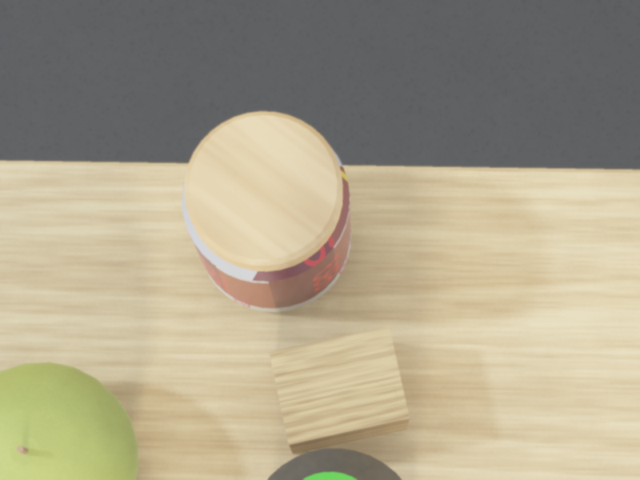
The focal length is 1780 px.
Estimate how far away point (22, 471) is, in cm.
66.8
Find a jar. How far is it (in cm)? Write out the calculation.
Pixel: (268, 210)
Opposite edges: (183, 213), (350, 209)
Apparent span = √((350 − 183)² + (213 − 209)²) = 167 px
Physical span ≈ 6.3 cm
Distance = focal length × physical span / apparent span = 1780 × 6.3 / 167 = 67.1 cm
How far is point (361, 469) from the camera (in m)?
0.579
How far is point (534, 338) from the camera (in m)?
0.745
